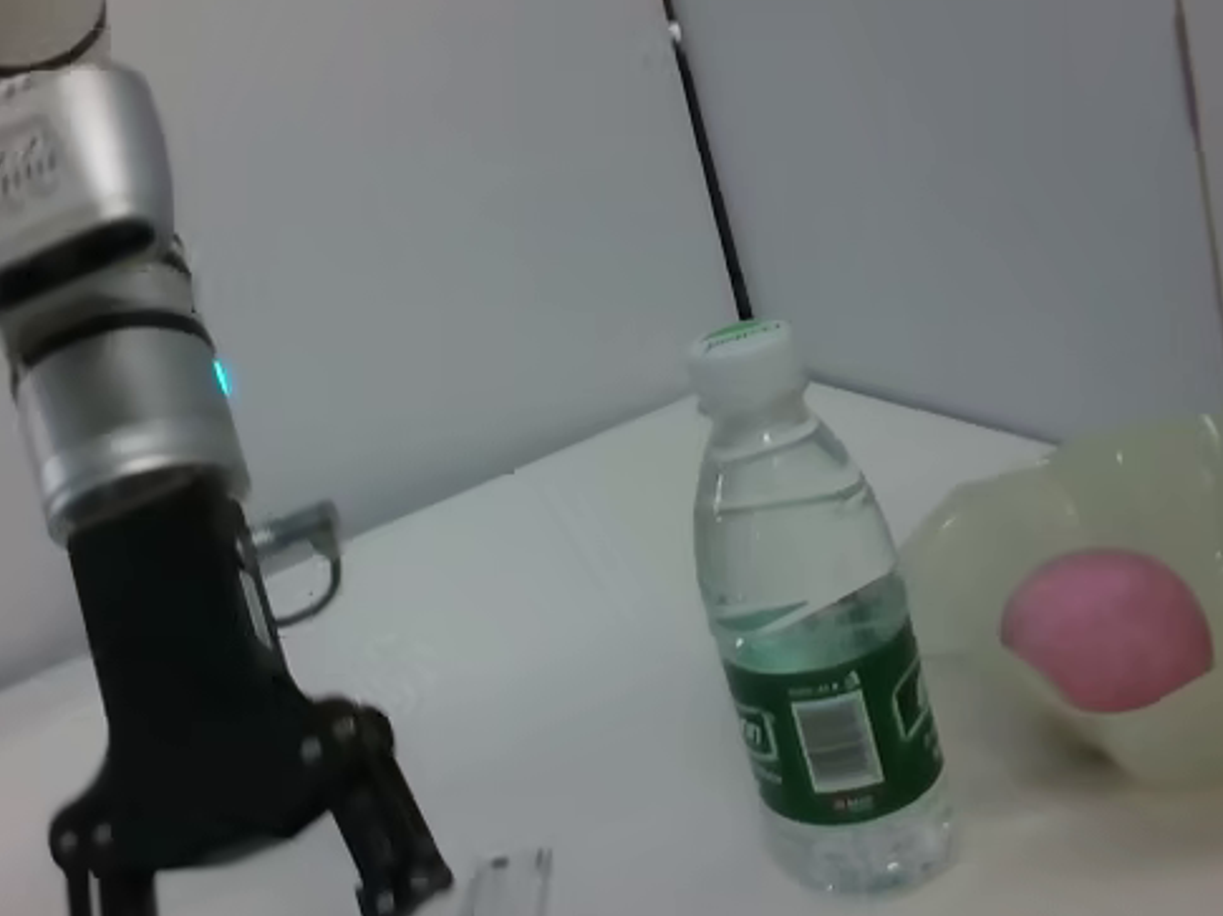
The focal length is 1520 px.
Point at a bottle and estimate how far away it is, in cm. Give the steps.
Pixel: (803, 591)
Endpoints: (737, 327), (878, 892)
Size in the image = sqrt((878 - 737)^2 + (892 - 327)^2) = 582 px
Physical size: about 18.4 cm
Distance = focal length * physical size / size in the image = 1520 * 18.4 / 582 = 48.1 cm
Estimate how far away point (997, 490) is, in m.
0.603
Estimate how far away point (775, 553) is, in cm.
44.5
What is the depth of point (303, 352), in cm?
91.3
